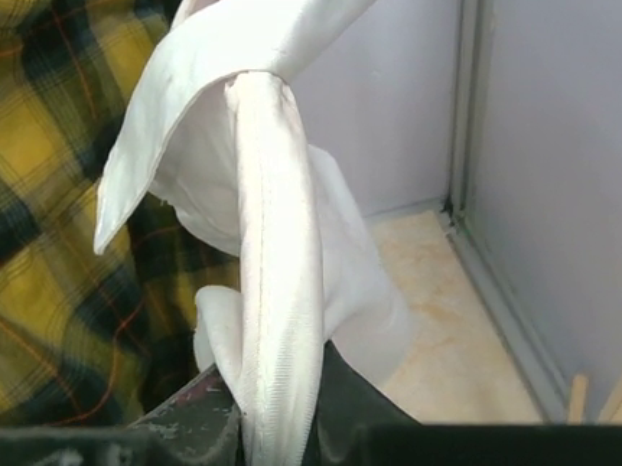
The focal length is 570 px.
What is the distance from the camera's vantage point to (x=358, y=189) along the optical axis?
0.794 metres

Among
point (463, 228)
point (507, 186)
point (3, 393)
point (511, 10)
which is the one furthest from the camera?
point (463, 228)

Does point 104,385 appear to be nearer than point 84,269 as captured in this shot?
Yes

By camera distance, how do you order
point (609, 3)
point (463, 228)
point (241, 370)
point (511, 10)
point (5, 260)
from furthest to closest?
point (463, 228), point (511, 10), point (609, 3), point (5, 260), point (241, 370)

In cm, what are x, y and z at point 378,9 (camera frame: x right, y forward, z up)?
(7.4, 62.0, 24.3)

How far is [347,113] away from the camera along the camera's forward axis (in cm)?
70.4

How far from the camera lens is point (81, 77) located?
371 mm

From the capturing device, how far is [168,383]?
1.481 ft

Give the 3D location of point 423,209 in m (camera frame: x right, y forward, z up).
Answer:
(0.161, 0.816, 0.033)

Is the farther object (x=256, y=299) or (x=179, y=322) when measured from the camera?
(x=179, y=322)

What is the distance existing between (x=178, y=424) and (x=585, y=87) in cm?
49.5

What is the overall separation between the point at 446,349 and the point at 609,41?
1.203ft

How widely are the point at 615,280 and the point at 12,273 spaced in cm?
47.3

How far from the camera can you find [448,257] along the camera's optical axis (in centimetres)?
75.0

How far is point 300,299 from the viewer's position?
10.1cm

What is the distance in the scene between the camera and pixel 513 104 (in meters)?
0.611

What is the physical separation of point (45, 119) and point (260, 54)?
0.258m

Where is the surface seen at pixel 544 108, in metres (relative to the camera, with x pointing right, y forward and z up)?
(0.226, 0.551, 0.120)

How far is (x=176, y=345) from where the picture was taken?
46.0 centimetres

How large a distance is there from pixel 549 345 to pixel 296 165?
0.611 m

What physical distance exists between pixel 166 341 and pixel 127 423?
106 millimetres

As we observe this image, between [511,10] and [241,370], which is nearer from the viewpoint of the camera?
[241,370]

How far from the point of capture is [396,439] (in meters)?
0.037
